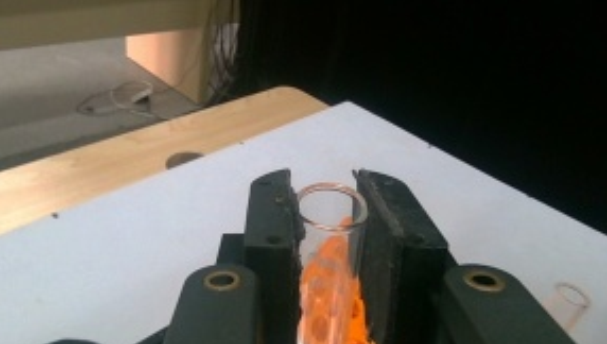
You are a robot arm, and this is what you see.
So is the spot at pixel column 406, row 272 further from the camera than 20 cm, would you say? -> nope
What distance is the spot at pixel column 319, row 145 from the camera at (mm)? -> approx. 512 mm
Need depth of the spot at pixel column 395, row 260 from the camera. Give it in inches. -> approx. 3.1 in
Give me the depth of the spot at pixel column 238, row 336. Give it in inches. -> approx. 2.3 in
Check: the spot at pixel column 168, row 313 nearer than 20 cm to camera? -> nope
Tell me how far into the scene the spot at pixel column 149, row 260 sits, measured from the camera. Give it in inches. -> approx. 12.7 in
